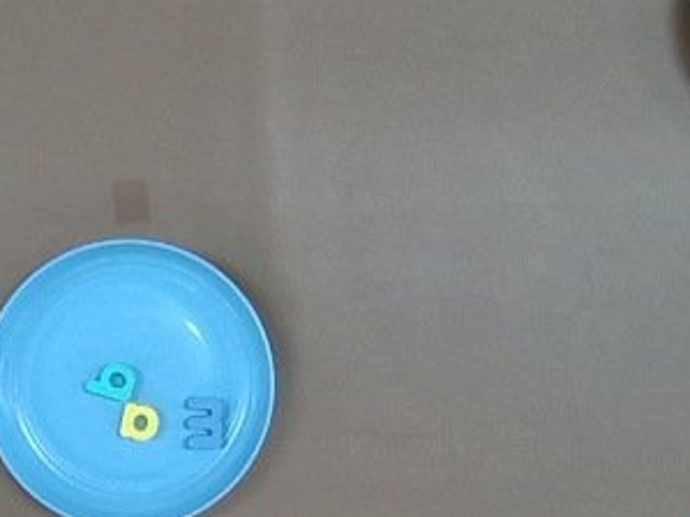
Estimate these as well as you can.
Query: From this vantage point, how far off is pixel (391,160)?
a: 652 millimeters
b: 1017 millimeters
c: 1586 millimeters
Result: a
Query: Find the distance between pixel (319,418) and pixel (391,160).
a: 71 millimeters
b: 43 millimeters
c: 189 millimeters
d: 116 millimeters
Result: c
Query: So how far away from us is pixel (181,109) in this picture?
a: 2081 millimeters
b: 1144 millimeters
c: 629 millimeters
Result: c
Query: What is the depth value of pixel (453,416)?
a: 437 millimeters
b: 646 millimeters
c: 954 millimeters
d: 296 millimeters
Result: b
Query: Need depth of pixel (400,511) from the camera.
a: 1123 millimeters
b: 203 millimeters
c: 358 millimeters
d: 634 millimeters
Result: d
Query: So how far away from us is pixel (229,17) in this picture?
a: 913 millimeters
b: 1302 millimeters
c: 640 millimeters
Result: c
